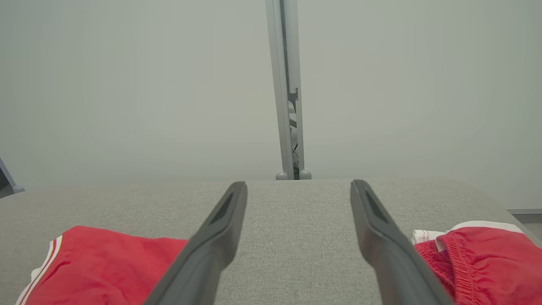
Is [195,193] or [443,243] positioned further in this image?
[195,193]

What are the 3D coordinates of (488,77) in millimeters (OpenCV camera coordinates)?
(580, -203, 633)

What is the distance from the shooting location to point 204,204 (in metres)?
0.46

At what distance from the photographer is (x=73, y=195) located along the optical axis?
0.57 metres

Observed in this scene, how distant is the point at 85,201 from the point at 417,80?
830 millimetres

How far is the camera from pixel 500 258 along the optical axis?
23.4cm

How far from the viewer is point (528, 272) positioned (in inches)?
8.33

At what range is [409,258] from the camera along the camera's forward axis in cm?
6.4

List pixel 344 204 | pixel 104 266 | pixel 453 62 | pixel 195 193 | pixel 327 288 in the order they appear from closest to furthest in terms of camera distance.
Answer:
pixel 327 288, pixel 104 266, pixel 344 204, pixel 195 193, pixel 453 62

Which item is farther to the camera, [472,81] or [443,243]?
[472,81]

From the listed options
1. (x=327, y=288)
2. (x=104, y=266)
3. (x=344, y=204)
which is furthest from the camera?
(x=344, y=204)

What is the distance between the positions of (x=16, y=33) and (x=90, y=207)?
2.059 ft

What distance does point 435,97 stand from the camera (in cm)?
67.6

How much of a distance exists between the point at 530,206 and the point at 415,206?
728mm

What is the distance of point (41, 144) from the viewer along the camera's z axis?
89.4 centimetres

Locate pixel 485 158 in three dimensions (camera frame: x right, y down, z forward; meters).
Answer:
(0.656, 0.017, 0.716)

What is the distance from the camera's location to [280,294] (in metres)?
0.27

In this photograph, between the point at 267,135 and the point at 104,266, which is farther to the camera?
the point at 267,135

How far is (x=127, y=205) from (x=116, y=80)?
0.46 meters

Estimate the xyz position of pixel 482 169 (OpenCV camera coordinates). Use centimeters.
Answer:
(66.0, 5.2, 73.0)

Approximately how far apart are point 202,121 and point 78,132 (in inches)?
16.17

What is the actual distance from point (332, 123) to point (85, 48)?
72.1cm

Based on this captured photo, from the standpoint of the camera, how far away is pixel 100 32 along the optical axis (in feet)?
2.42
